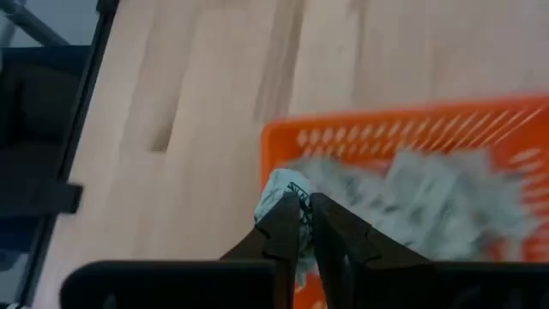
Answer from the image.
Question: How much further along its pointing direction must the tool tip go to reach the level of the orange tray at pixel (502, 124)? Reply in plain English.
Answer: The along-axis distance from the fingertips to the orange tray works out to 4.1 centimeters.

Question: What left/right and up/down correction puts the orange tray dead ahead of the jaws? Reply in plain English.
Answer: Relative to where the gripper currently aims, the orange tray lies 10.4 centimeters right and 2.2 centimeters up.

